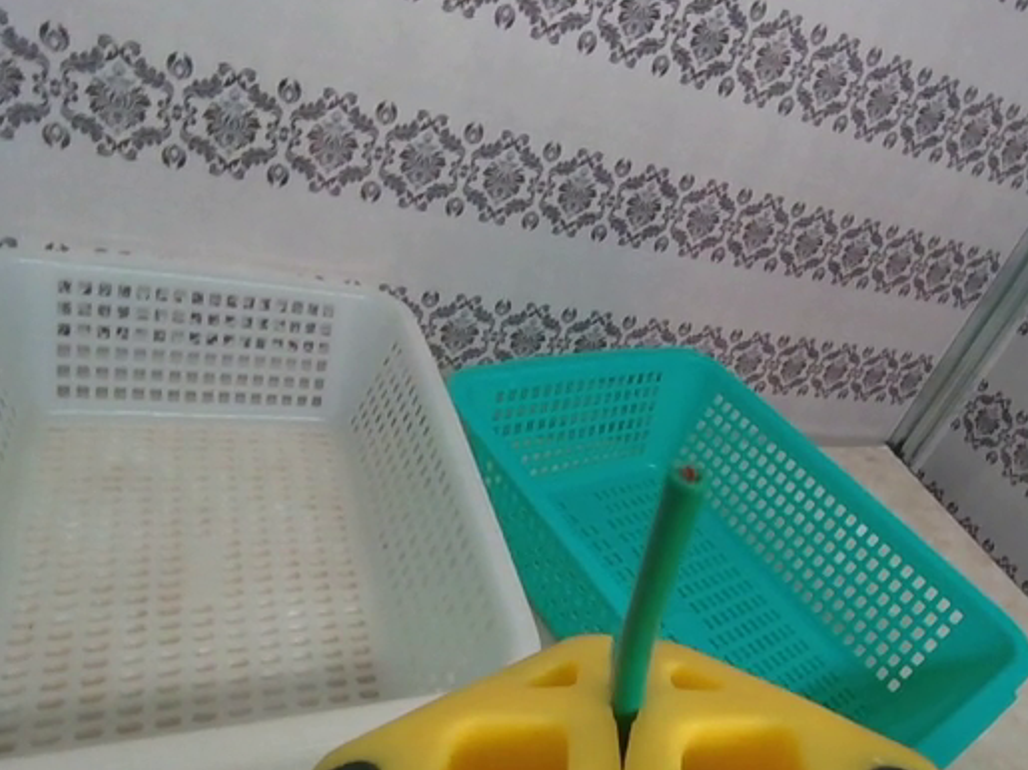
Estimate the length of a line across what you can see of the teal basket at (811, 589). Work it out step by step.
Actual span ≈ 35.4 cm
Edges: (489, 368), (938, 763)
Span in pixels = √((938 − 489)² + (763 − 368)²) = 598 px
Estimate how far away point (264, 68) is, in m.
0.467
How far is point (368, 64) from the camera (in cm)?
48.8
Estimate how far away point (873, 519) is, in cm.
56.3
